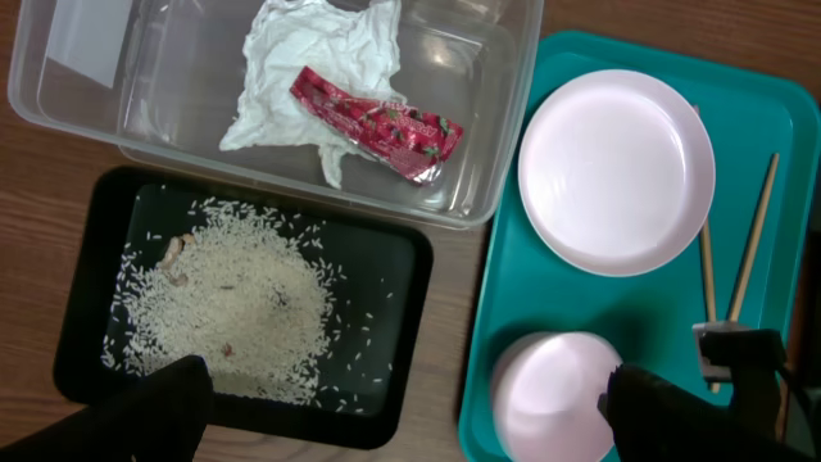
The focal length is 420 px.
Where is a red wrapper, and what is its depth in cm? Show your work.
Location: (412, 139)
Endpoints: (299, 76), (446, 160)
Size in the image = √((446 - 299)² + (160 - 76)²) = 169 px
Actual size ≈ 13.3 cm
Distance = focal length × actual size / size in the image = 420 × 13.3 / 169 = 33.1 cm
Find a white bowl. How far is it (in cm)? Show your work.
Location: (617, 162)
Endpoints: (617, 71), (617, 275)
Size in the image = 275 - 71 = 204 px
Actual size ≈ 18.5 cm
Distance = focal length × actual size / size in the image = 420 × 18.5 / 204 = 38.1 cm
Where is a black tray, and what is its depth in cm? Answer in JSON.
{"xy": [382, 252], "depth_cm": 37.5}
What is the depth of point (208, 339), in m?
0.360
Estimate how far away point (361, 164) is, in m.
0.366
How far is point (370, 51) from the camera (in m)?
0.337
